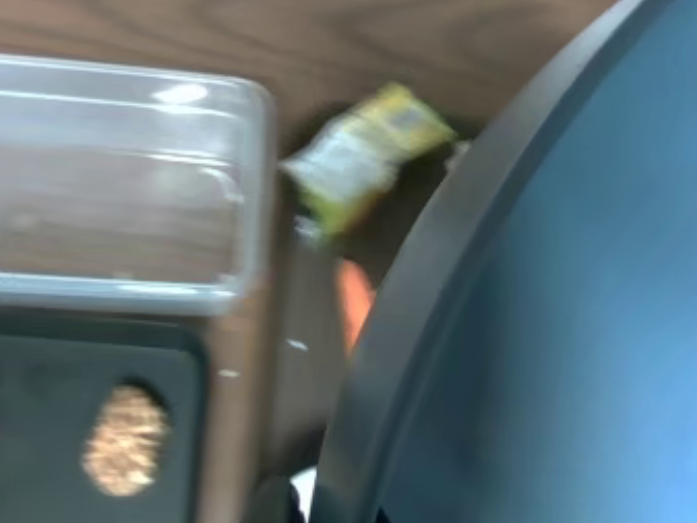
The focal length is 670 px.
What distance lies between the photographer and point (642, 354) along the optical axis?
135 mm

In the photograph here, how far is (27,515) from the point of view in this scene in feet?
1.277

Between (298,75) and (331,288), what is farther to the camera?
(298,75)

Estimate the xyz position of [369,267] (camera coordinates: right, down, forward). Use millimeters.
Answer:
(14, 4, 471)

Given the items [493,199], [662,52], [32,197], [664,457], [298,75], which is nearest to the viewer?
[493,199]

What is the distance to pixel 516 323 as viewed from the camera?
125mm

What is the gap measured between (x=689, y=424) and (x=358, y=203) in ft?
1.038

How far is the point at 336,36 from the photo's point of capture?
52.7cm

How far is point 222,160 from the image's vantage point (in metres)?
0.468

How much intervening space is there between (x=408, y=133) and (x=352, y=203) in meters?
0.071

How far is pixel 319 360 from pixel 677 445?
1.049ft

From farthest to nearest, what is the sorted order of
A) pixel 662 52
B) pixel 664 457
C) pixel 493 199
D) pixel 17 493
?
pixel 17 493
pixel 664 457
pixel 662 52
pixel 493 199

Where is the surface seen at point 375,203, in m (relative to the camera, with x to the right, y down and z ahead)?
(0.019, -0.041, 0.487)

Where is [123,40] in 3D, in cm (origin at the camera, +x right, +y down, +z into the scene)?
(-16.9, -16.6, 49.7)

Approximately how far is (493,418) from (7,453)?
37.1 cm

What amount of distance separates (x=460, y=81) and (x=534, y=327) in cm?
43.6

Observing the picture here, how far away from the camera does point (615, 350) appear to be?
13.3cm

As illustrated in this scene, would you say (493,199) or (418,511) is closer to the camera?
(493,199)

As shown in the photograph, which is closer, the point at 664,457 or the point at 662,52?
the point at 662,52

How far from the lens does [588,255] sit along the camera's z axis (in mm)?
128

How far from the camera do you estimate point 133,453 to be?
0.391m

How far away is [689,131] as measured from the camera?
128mm

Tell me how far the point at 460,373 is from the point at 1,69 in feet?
1.203
